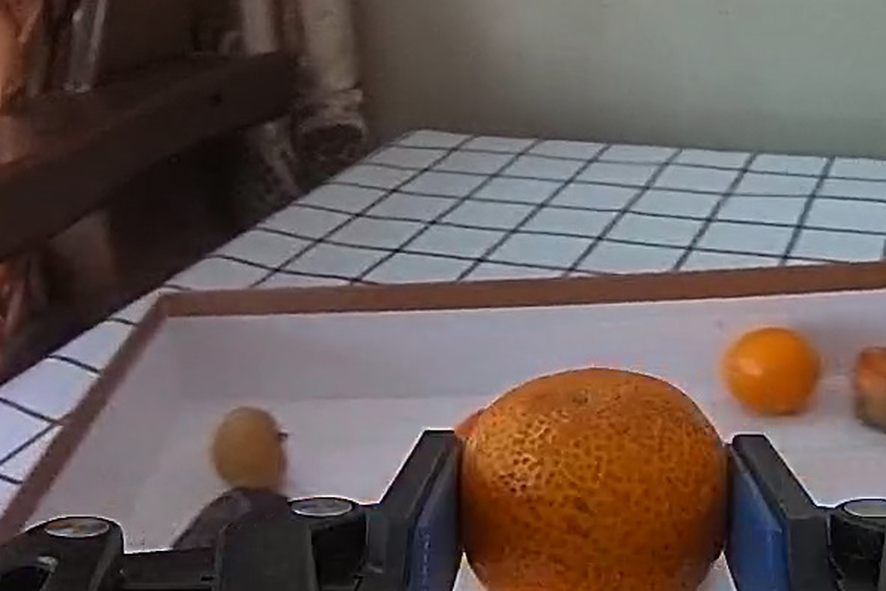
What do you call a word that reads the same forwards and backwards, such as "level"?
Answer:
It is called a palindrome.
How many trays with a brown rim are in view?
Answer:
Just one
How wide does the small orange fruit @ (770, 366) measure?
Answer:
roughly 4cm
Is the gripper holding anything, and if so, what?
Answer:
The gripper is holding an orange citrus fruit with dimpled skin between its two jaws.
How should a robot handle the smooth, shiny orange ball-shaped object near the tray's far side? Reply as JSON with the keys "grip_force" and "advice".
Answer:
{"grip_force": "gentle", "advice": "Close the jaws slowly around its middle and stop once it is held, since it is round and could roll or get squashed."}
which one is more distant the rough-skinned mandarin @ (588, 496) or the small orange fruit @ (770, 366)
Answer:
I'd go with the small orange fruit.
